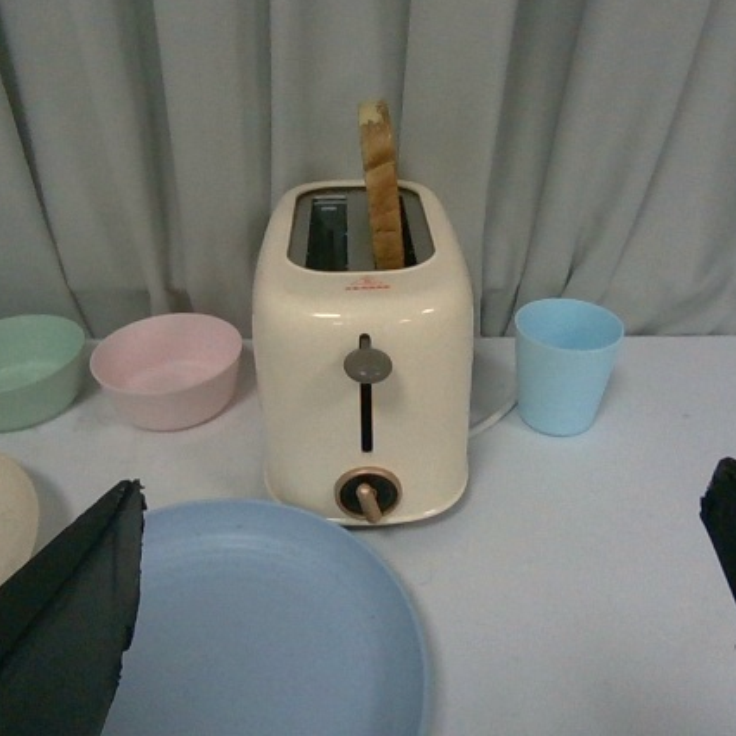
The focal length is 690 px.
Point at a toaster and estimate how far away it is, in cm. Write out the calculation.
Location: (365, 348)
Edge pixels: (254, 353), (472, 353)
Apparent size = 472 - 254 = 218 px
Real size ≈ 12.0 cm
Distance from the camera = focal length × real size / apparent size = 690 × 12.0 / 218 = 38.0 cm
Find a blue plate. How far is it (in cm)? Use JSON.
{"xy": [277, 628], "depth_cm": 36.6}
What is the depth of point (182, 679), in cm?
34.4
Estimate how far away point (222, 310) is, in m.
0.593
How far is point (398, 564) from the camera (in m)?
0.409
